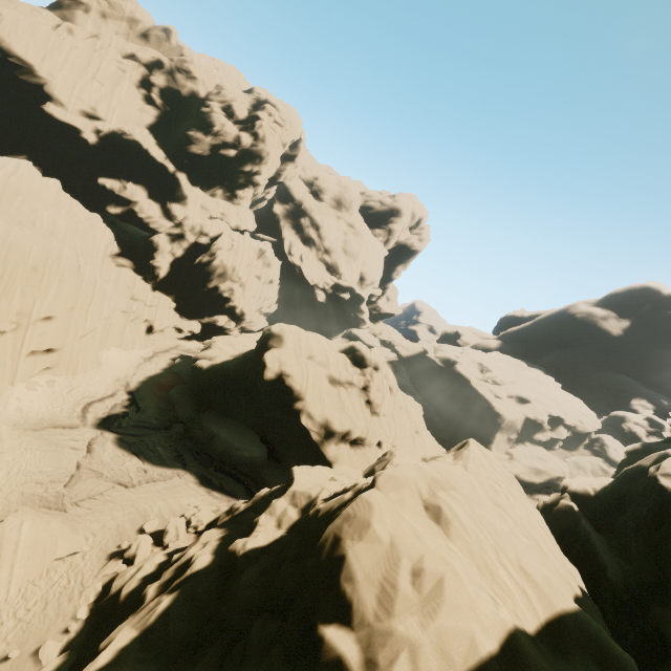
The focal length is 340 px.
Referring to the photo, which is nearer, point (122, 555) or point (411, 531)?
point (411, 531)

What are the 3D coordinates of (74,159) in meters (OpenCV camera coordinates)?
(-31.64, -21.33, 40.75)

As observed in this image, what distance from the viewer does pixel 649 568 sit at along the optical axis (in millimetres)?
13656

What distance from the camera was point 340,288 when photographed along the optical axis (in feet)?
216

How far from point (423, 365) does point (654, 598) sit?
172 ft

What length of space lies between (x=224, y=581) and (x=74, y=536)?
944 cm

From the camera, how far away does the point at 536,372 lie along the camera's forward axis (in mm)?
66500

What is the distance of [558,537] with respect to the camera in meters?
19.8

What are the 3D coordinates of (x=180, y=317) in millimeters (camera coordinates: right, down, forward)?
(-21851, -2593, 47406)

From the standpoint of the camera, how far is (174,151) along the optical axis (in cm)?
4428

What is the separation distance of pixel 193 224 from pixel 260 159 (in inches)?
560

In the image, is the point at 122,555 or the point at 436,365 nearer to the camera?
the point at 122,555

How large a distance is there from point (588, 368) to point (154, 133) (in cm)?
9093

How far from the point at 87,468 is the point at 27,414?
21.2ft

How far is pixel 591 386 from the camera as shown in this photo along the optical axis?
225 feet

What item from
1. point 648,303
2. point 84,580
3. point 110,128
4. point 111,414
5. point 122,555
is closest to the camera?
point 84,580

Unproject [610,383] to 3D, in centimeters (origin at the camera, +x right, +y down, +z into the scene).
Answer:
(5594, 970, 6819)

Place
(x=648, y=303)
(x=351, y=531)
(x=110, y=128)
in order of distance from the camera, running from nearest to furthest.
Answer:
(x=351, y=531) → (x=110, y=128) → (x=648, y=303)

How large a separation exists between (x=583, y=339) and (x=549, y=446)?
1558 inches

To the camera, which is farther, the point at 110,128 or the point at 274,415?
the point at 110,128

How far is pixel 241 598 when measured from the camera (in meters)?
10.2

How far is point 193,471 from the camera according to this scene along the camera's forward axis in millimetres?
23969

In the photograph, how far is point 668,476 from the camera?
15.6 meters
